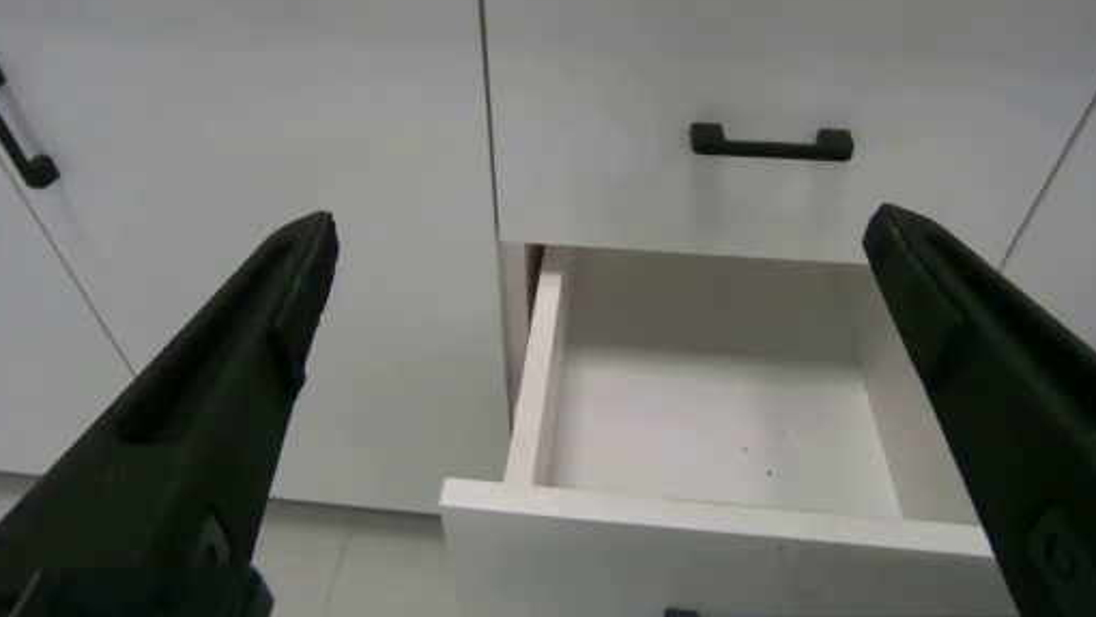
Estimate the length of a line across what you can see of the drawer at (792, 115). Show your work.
Real size ≈ 36.3 cm
Endpoints: (493, 106), (1075, 125)
Size in pixels = √((1075 - 493)² + (125 - 106)²) = 582 px
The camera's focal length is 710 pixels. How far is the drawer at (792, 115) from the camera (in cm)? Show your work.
Depth = focal length · real size / size in pixels = 710 · 36.3 / 582 = 44.3 cm
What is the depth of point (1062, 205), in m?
0.47
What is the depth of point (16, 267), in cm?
61.3
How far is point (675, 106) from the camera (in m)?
0.45
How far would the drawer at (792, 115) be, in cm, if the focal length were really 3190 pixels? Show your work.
Depth = focal length · real size / size in pixels = 3190 · 36.3 / 582 = 199.0 cm
